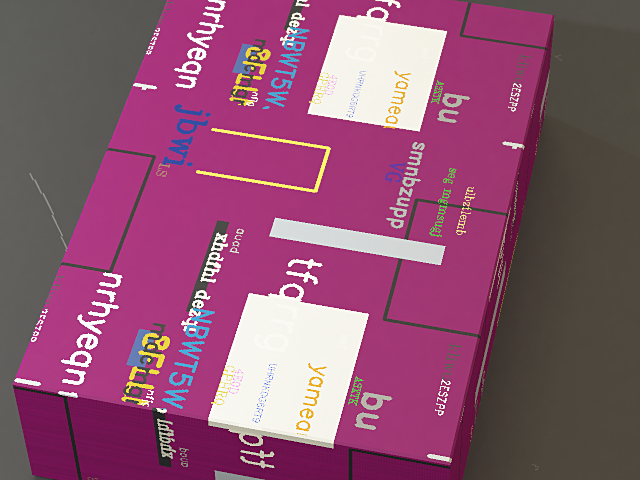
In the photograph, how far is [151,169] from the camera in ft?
2.645

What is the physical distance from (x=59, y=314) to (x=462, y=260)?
0.148m

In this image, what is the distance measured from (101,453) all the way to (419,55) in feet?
0.683

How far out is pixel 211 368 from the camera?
0.745 m

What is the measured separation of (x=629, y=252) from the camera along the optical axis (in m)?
0.852

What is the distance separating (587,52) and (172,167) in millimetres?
218

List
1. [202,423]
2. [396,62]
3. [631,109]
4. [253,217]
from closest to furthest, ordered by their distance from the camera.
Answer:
1. [202,423]
2. [253,217]
3. [396,62]
4. [631,109]

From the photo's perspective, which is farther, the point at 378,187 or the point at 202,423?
the point at 378,187

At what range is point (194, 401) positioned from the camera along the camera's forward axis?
2.414 feet

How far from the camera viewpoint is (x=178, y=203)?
2.608ft

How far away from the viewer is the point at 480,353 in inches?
30.19

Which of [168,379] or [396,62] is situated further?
[396,62]

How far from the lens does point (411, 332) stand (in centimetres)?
75.4

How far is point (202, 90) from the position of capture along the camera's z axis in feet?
2.732

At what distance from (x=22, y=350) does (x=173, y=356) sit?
0.100 metres

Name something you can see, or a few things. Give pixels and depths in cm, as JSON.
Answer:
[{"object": "box", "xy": [293, 246], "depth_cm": 78.0}]

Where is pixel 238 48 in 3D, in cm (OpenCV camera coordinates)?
(-3.3, -7.7, 84.8)

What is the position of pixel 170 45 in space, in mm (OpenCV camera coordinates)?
(-60, -78, 849)
